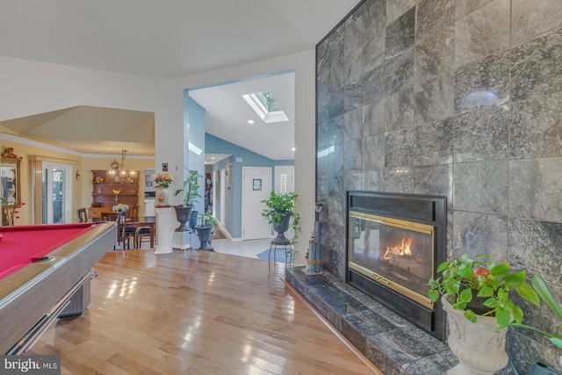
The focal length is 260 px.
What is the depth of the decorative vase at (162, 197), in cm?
433.2
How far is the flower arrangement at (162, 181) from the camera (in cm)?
430.5
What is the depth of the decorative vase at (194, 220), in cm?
503.9
